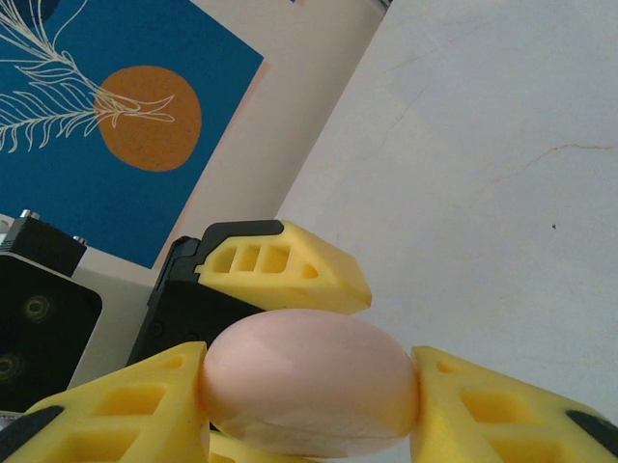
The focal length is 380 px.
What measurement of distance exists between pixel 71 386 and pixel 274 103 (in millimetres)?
618

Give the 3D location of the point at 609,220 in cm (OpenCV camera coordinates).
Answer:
(20.0, -0.7, 24.9)

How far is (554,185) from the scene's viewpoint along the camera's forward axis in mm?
288

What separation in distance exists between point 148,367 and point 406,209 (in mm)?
358

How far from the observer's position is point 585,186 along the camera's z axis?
27.0cm

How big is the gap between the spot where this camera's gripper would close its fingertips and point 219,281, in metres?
0.053

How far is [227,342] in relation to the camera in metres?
0.075

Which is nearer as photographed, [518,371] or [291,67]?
[518,371]

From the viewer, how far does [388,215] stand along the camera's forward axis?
16.69 inches

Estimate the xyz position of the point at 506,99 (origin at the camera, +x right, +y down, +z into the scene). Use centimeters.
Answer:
(19.1, -12.6, 36.0)

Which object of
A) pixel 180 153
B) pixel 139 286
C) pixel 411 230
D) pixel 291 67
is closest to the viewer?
pixel 139 286

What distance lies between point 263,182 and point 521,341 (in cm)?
52.5

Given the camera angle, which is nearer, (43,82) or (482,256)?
(482,256)

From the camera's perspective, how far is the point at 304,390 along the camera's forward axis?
0.069 metres

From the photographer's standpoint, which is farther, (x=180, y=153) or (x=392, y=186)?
(x=180, y=153)

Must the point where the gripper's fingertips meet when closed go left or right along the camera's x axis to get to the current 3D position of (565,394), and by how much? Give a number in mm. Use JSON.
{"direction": "right", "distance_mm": 156}

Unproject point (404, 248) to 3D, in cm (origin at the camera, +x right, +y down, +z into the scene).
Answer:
(9.8, 1.7, 38.4)

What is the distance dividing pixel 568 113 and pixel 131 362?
13.89 inches

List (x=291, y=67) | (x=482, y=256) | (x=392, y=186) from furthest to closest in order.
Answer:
(x=291, y=67)
(x=392, y=186)
(x=482, y=256)

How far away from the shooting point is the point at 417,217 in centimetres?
38.7

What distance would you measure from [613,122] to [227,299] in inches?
11.89

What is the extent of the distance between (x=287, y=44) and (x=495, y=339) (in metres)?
0.588

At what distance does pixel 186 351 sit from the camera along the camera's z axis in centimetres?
8.6

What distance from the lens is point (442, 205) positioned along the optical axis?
367 mm

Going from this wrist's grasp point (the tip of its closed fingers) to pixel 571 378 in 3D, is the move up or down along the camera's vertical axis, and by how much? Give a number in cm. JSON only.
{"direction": "down", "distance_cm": 5.6}

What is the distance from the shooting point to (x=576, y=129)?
11.52 inches

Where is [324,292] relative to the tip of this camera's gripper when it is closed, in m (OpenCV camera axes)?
(0.004, -0.015, 0.020)
